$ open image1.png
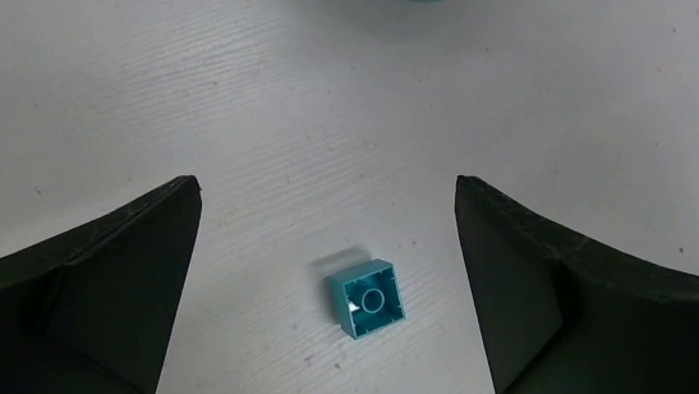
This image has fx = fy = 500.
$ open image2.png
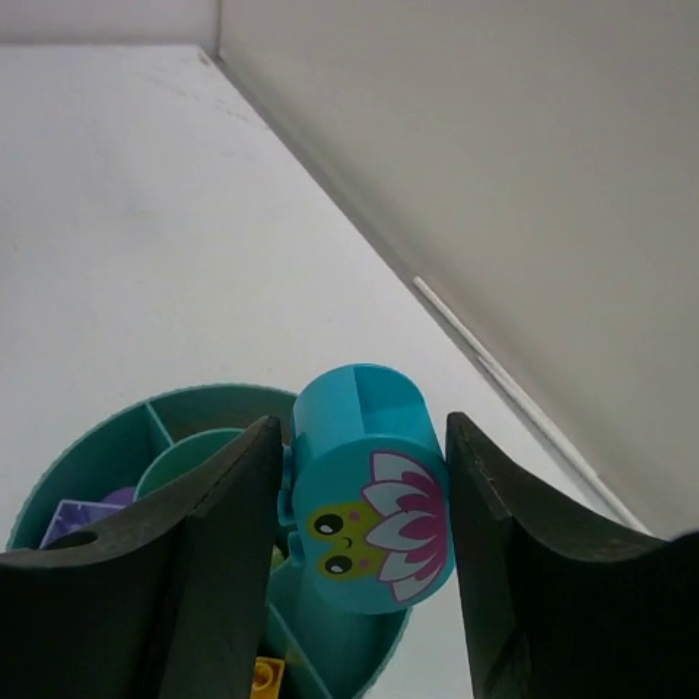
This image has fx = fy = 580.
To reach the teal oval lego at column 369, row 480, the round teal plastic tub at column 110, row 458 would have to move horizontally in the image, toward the right.
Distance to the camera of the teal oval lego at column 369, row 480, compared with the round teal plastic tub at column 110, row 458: closer.
